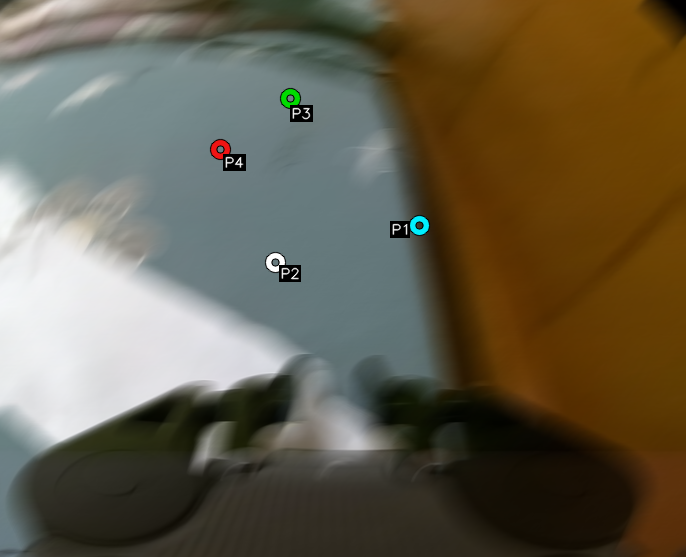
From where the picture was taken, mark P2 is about 23.3 cm away.
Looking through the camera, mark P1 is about 30.9 cm away.
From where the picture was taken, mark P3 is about 42.2 cm away.
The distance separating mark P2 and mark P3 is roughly 33.7 cm.
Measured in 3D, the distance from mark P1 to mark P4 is 22.7 cm.
